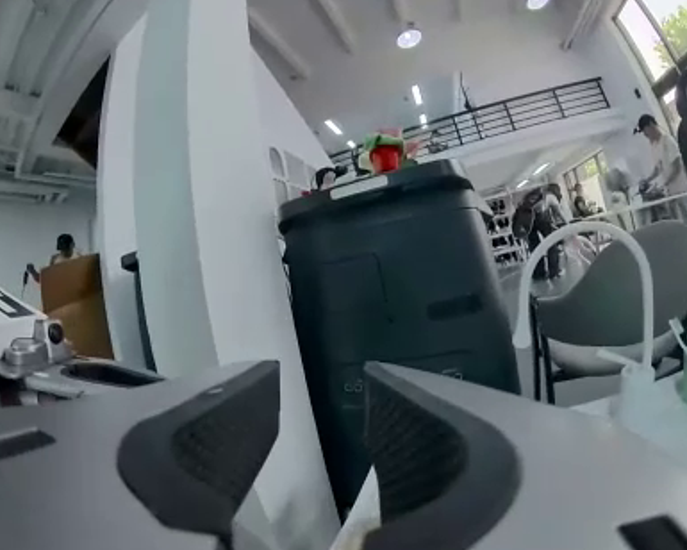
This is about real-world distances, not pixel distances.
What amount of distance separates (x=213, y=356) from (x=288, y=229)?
14.99 inches

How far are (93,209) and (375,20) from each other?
5978mm

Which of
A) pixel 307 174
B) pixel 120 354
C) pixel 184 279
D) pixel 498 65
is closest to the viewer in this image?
pixel 184 279

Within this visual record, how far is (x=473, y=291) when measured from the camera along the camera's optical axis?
58.7 cm

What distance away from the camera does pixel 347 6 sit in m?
3.482

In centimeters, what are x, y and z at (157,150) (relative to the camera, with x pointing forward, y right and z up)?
(43.1, -37.5, 24.0)

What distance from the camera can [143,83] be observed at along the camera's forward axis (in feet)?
1.462

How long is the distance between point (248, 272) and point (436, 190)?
1.479ft

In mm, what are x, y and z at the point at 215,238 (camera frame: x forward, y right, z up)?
(446, -230, 61)

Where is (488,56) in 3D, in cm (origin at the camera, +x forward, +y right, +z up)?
(445.6, 338.6, 472.8)

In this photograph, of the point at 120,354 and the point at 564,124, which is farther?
the point at 564,124

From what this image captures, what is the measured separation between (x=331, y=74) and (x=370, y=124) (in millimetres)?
1579

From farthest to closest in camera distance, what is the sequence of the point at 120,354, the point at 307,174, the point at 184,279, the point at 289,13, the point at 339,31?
the point at 339,31, the point at 289,13, the point at 307,174, the point at 120,354, the point at 184,279

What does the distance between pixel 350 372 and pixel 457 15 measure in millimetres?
6434

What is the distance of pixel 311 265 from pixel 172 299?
1.113 ft

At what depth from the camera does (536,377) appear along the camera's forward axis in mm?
836

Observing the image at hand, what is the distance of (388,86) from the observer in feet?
17.005

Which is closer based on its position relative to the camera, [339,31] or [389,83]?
[339,31]

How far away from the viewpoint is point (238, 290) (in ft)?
1.596

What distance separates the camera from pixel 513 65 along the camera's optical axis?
4.374 m

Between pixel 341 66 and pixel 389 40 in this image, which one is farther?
pixel 341 66

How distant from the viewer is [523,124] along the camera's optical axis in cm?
460.5

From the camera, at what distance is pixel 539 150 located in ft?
15.071
